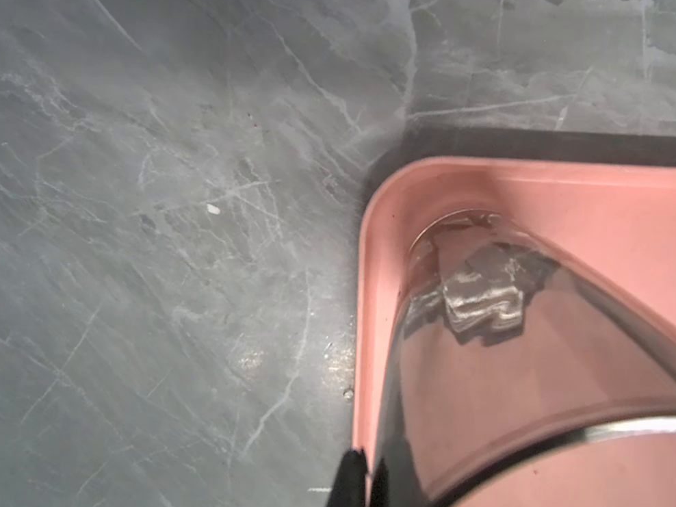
> Which one is more in the foreground, the surface at [352, 501] or the surface at [343, 156]?
(a) the surface at [343, 156] (b) the surface at [352, 501]
(b) the surface at [352, 501]
> Please determine how far apart the surface at [125, 301] and the surface at [309, 14] are.
(a) 255 mm (b) 85 mm (c) 147 mm (d) 49 mm
(c) 147 mm
> Give me the range from the camera to the surface at [301, 367].
(a) 778 mm (b) 228 mm (c) 422 mm (d) 124 mm
(b) 228 mm
> Which is farther away in this picture, the surface at [125, 301] or the surface at [309, 14]?
(a) the surface at [309, 14] (b) the surface at [125, 301]
(b) the surface at [125, 301]
> Tell which is farther away: the surface at [32, 477] or the surface at [363, 102].
(a) the surface at [363, 102] (b) the surface at [32, 477]
(b) the surface at [32, 477]
